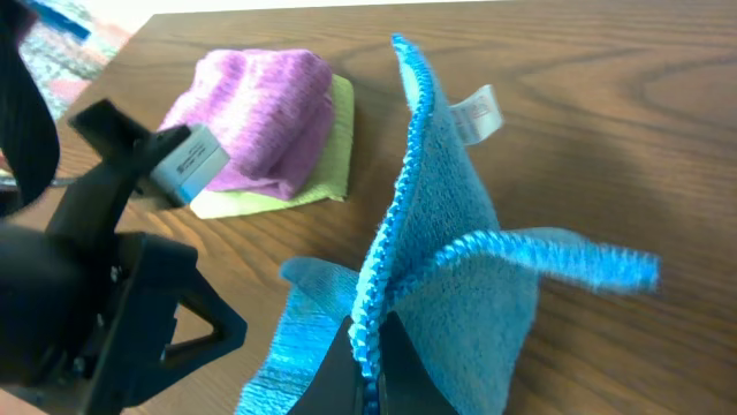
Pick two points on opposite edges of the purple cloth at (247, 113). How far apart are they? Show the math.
Actual span ≈ 12.2 cm
Edges: (238, 190), (256, 50)
Span in the image = √((256 − 238)² + (190 − 50)²) = 141 px
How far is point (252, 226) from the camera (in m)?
0.349
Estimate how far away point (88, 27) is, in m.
0.828
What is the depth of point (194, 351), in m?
0.192
